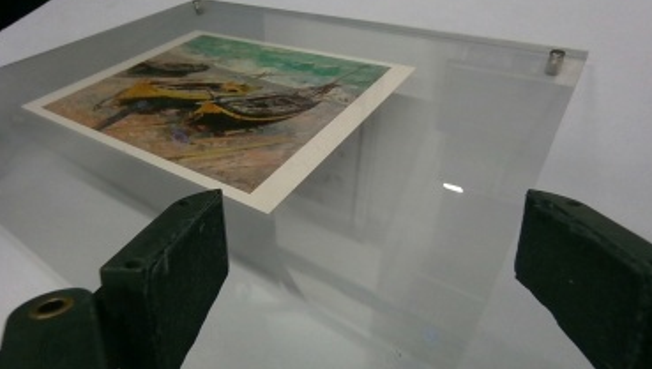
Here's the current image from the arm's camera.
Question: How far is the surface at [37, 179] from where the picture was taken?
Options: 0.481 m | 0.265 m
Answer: 0.265 m

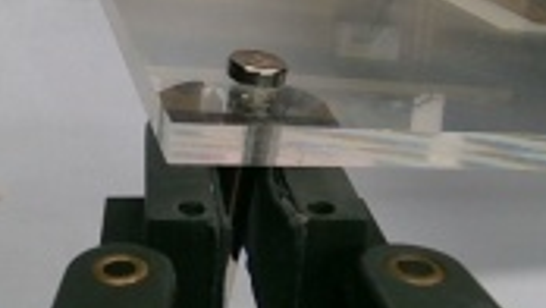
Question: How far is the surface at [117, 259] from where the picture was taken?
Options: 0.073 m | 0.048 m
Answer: 0.073 m

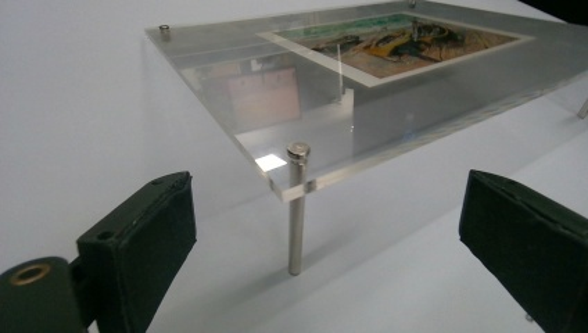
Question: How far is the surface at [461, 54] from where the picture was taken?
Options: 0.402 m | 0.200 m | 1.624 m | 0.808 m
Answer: 0.200 m

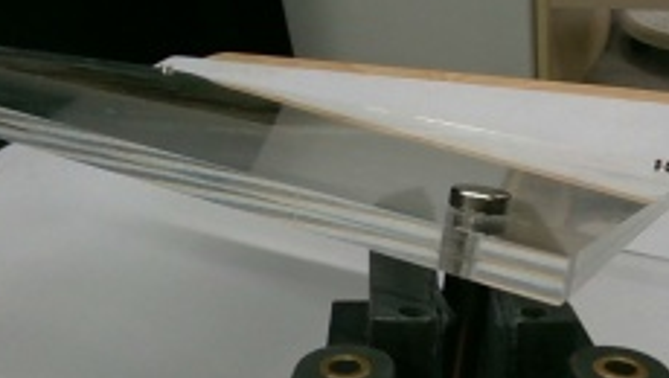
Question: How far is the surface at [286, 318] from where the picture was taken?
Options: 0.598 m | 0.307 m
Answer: 0.307 m

